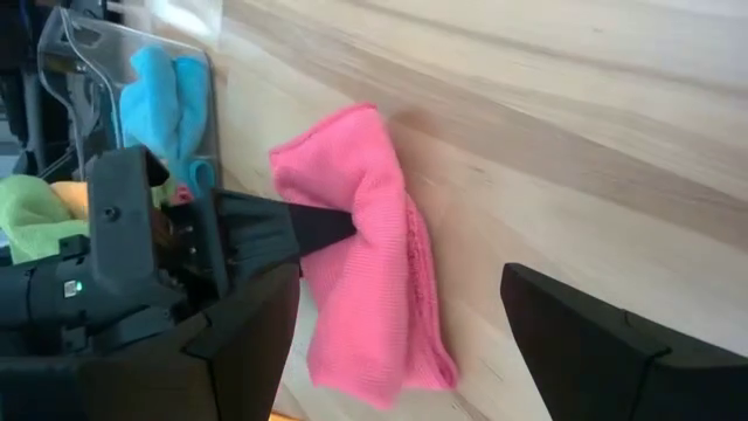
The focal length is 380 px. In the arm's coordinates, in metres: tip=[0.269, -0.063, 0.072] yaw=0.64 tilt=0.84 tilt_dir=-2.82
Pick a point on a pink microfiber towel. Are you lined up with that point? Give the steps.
Pink microfiber towel: pixel (368, 281)
Spot straight below the gripper: (528, 241)
Error right in the image ≈ -0.066 m
Error up in the image ≈ -0.025 m
Image right, in the arm's axes = (cos(yaw), sin(yaw)) = (cos(0.64), sin(0.64)) = (0.802, 0.597)
Image up, in the arm's axes = (-sin(yaw), cos(yaw)) = (-0.597, 0.802)
Move = error right × image right + error up × image up = -0.066 × (0.802, 0.597) + (-0.025) × (-0.597, 0.802) = (-0.038, -0.059) m
Target = tip + move = (0.269, -0.063) + (-0.038, -0.059) = (0.231, -0.122) m
Length of the move = √((-0.038)² + (-0.059)²) = 0.070 m
Lined up (within 0.02 m)? 0.070 ≥ 0.02, so no
